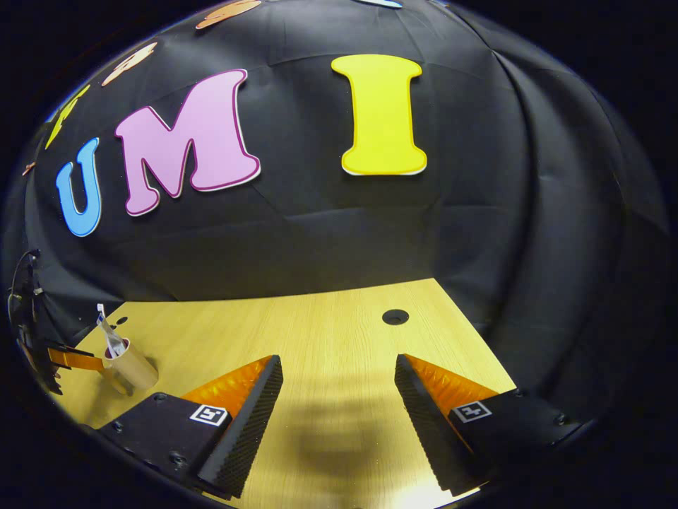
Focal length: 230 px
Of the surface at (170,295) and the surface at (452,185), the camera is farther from the surface at (170,295).
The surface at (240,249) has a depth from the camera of 19.2 in.
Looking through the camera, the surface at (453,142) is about 14.7 in away.
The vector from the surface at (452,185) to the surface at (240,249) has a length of 19.6 in.
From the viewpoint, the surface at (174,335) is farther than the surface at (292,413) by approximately 7.0 in.
